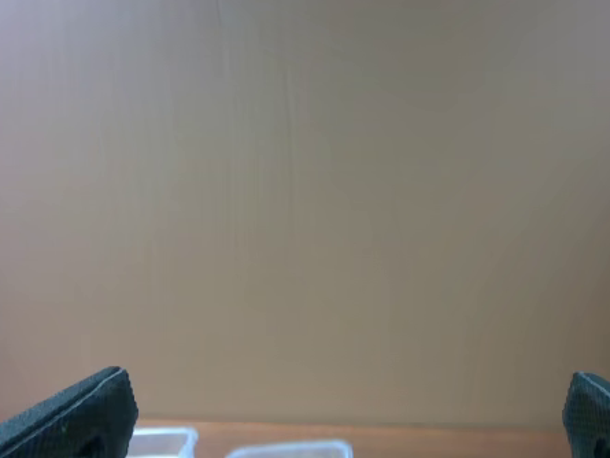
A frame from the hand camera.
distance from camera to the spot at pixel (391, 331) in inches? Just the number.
24.8

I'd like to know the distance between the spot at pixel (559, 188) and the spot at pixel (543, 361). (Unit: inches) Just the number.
9.4

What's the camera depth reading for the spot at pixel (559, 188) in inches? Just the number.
20.9

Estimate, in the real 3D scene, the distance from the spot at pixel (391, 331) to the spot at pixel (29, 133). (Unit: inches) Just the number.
24.7

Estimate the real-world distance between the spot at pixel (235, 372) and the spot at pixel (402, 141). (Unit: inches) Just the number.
17.2

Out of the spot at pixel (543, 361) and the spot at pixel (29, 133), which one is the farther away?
spot at pixel (29, 133)

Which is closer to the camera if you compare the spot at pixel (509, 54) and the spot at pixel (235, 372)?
spot at pixel (509, 54)

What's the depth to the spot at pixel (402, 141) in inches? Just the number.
22.6

